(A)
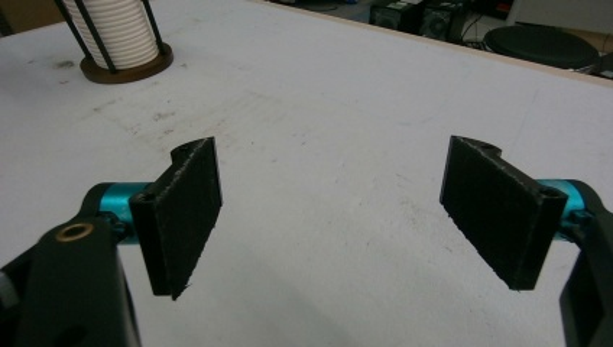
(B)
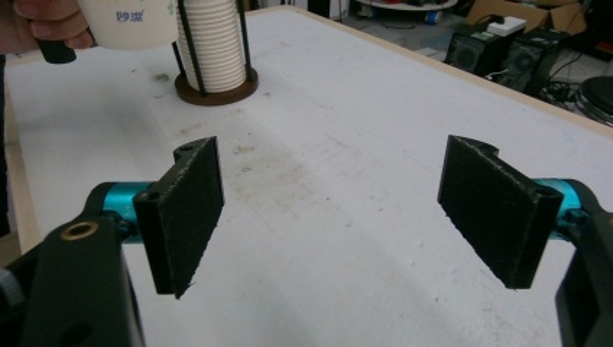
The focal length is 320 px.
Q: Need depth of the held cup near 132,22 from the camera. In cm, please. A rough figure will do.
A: 19
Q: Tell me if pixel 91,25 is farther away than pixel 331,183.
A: No.
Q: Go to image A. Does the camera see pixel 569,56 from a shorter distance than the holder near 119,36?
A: No.
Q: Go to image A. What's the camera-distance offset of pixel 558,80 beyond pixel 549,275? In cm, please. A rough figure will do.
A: 17
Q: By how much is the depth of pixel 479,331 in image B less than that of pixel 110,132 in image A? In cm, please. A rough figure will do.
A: 10
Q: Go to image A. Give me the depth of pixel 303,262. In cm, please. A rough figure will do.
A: 19
